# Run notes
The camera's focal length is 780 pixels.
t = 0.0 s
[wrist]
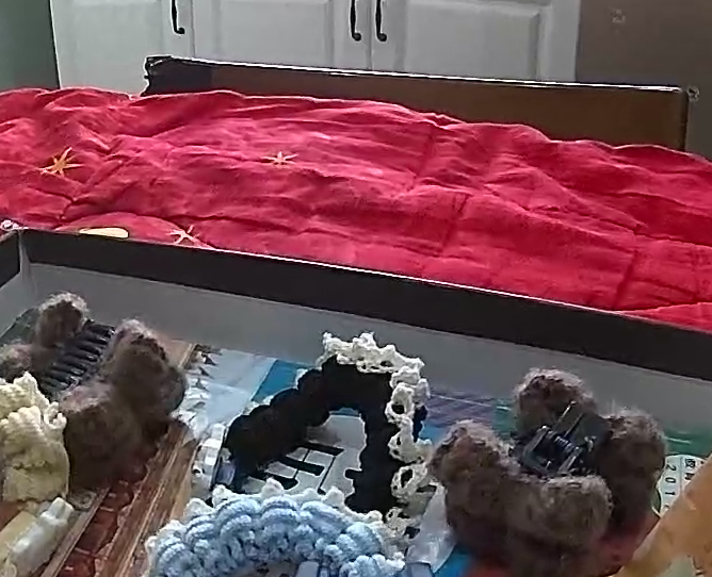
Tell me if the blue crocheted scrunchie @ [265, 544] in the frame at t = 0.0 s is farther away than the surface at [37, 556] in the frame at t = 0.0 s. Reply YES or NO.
NO

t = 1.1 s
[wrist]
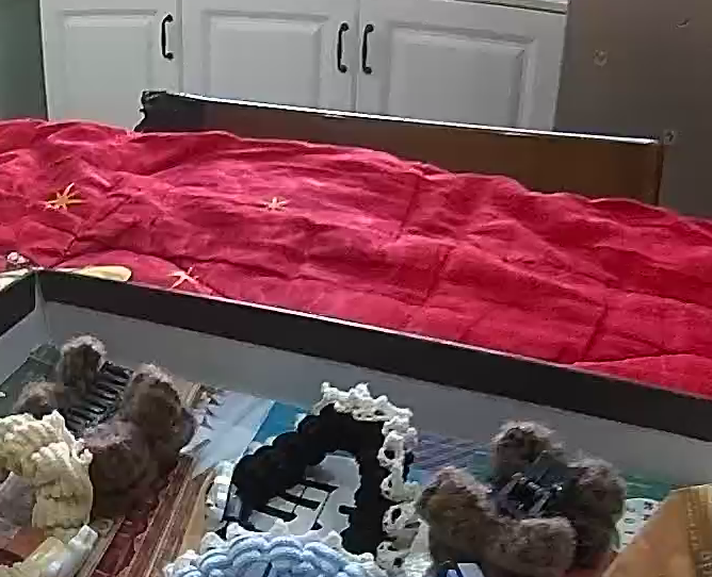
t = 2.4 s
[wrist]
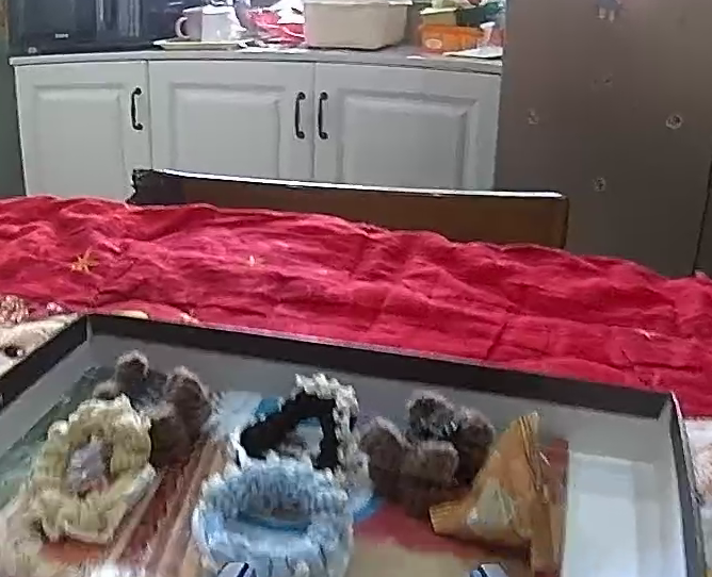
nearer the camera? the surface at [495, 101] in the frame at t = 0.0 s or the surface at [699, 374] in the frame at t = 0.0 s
the surface at [699, 374] in the frame at t = 0.0 s

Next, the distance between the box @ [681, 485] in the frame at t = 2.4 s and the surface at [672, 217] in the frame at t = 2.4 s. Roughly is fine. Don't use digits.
one hundred sixteen centimetres

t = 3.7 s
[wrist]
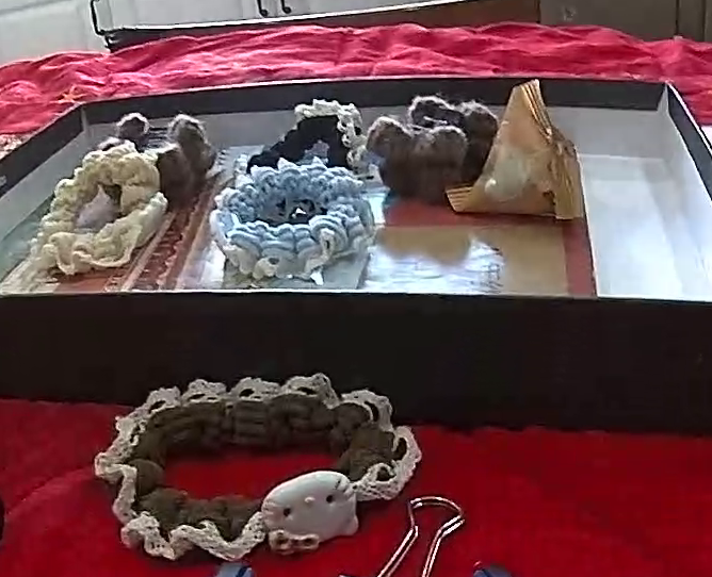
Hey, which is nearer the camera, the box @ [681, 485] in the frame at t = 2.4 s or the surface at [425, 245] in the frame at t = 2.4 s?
the box @ [681, 485] in the frame at t = 2.4 s

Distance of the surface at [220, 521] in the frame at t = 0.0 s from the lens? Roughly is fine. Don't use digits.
fifteen centimetres

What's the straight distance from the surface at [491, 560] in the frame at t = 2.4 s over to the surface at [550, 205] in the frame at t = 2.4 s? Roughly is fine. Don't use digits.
forty-nine centimetres

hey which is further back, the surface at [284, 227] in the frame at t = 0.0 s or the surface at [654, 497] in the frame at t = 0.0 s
the surface at [284, 227] in the frame at t = 0.0 s

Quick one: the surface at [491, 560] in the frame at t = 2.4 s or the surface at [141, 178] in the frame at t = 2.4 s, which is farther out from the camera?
the surface at [141, 178] in the frame at t = 2.4 s

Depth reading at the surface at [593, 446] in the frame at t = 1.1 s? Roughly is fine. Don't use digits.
twenty-five centimetres

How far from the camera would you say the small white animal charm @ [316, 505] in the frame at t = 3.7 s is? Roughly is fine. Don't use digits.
eighteen centimetres

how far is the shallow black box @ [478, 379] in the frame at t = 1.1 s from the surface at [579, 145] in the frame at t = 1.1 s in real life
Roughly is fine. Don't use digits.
thirty-nine centimetres

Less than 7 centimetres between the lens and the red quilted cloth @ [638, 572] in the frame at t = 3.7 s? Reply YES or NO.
NO

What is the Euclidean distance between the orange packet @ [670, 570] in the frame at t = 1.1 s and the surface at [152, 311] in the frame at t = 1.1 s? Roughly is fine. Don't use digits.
twenty centimetres

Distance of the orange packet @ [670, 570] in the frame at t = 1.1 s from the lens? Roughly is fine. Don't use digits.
seventeen centimetres

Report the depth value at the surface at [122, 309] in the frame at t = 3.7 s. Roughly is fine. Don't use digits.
twenty-two centimetres

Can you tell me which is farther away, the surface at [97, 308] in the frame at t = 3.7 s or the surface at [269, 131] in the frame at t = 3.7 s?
the surface at [269, 131] in the frame at t = 3.7 s

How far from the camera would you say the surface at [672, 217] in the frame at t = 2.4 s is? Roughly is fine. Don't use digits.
one hundred thirty-five centimetres

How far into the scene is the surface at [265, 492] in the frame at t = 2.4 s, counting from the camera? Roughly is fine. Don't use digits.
thirty-one centimetres

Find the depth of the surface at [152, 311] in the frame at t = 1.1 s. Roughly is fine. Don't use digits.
twenty-nine centimetres

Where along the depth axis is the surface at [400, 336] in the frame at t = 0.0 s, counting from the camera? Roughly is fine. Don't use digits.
twenty-four centimetres

